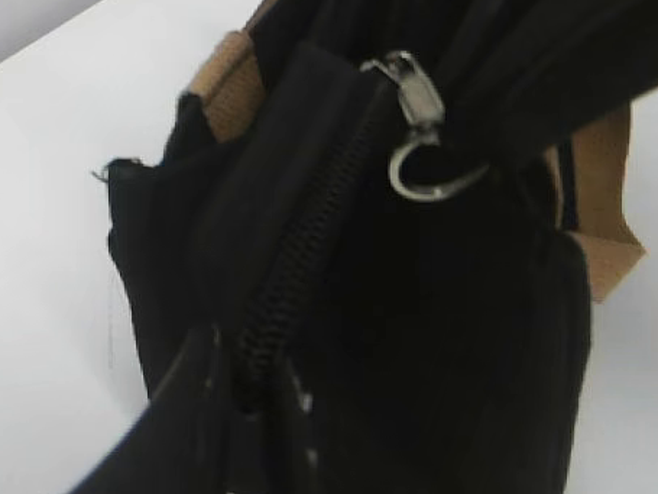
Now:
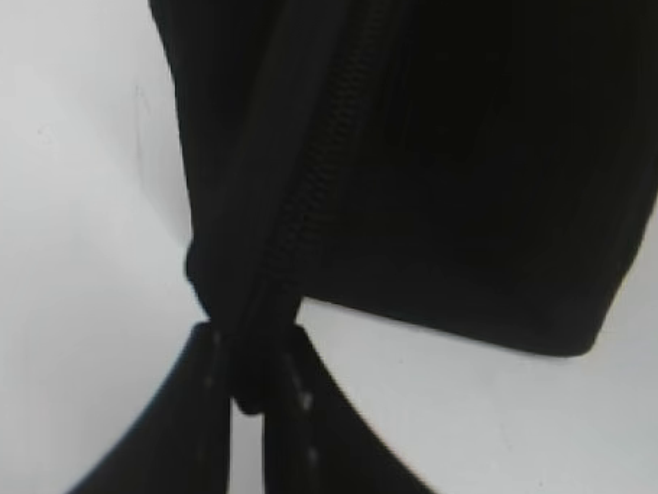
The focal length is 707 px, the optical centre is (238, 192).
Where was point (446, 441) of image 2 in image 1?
out of view
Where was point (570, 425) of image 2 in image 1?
out of view
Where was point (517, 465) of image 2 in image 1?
out of view
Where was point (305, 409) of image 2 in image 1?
on the gripper
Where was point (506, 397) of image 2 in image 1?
out of view
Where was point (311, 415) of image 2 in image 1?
on the gripper
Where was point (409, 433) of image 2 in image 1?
out of view
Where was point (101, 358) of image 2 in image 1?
out of view
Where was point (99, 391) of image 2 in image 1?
out of view
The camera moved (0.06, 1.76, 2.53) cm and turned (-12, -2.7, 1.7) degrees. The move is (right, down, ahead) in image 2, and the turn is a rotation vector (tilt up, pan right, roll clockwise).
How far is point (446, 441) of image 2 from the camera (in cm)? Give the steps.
In image 1: out of view, so can't triangulate
Depth ≈ 22.8 cm
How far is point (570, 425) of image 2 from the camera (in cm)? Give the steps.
In image 1: out of view, so can't triangulate
Depth ≈ 22.3 cm
